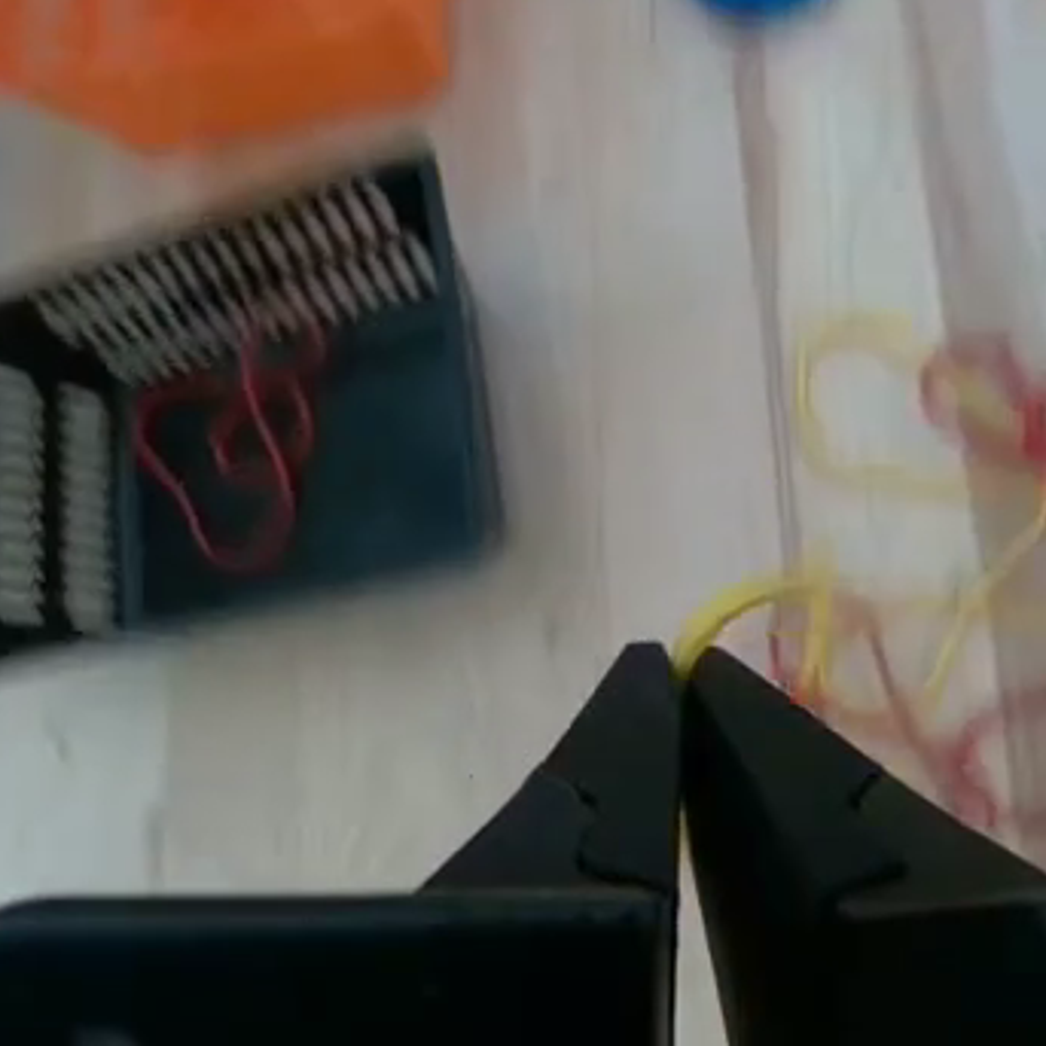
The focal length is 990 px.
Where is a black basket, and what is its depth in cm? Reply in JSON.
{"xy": [105, 355], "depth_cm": 31.0}
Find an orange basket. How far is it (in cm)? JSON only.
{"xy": [187, 44], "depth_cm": 28.6}
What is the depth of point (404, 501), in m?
0.29
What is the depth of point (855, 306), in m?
0.27
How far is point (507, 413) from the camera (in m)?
0.29
